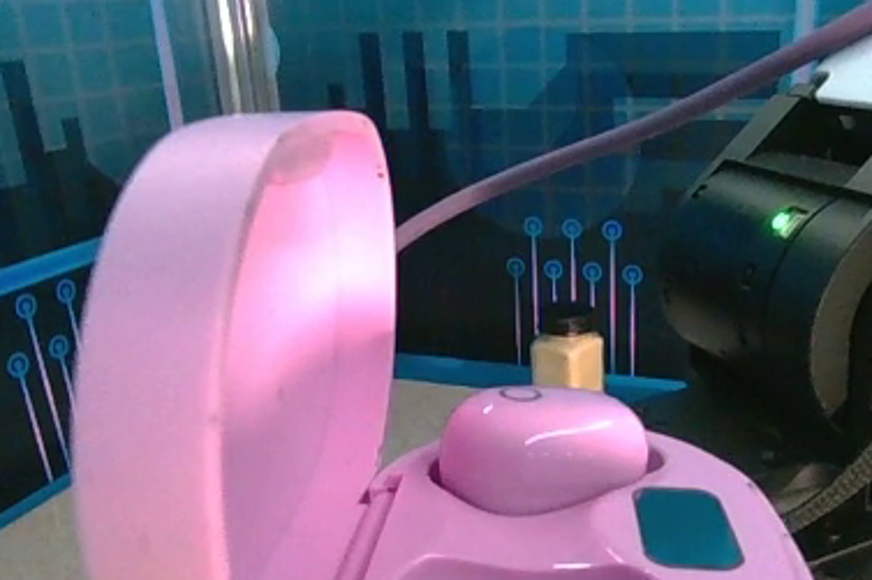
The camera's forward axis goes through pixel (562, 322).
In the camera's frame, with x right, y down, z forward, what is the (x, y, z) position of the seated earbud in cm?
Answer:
(-0.3, 1.2, 8.2)
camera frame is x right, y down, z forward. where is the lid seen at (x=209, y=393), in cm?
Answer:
(-1.9, 0.4, 4.8)
